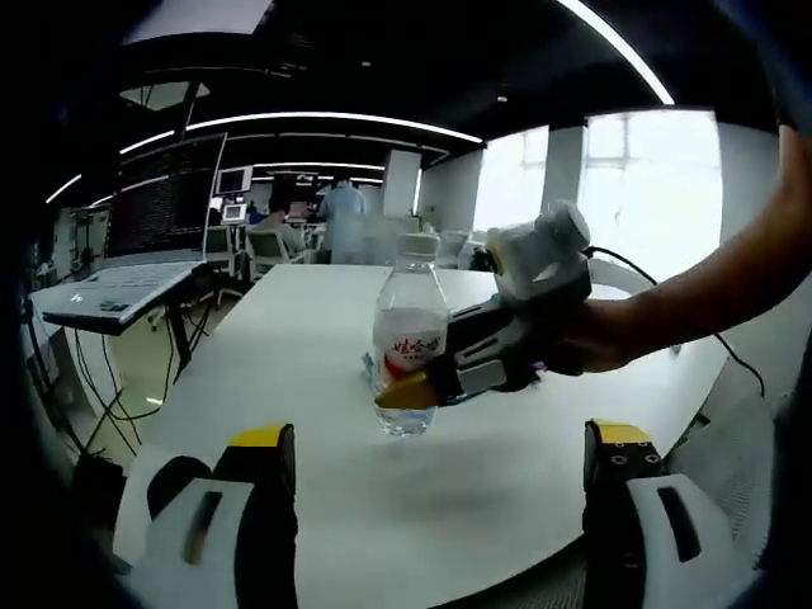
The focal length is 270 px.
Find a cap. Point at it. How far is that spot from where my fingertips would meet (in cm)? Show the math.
Where the fingertips would meet: pixel (426, 417), depth ≈ 12.4 cm
Cap: pixel (412, 244), depth ≈ 18.3 cm
Ahead = object depth − fingertip depth = 18.3 − 12.4 = 5.9 cm
Right of the fingertips ≈ -1.0 cm
Down from the fingertips ≈ -9.8 cm
Total distance = √(ahead² + right² + down²) = √(5.9² + (-1.0)² + (-9.8)²) = 11.5 cm
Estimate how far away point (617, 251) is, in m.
2.239
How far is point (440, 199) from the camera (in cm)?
570.2
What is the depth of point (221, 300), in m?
2.318
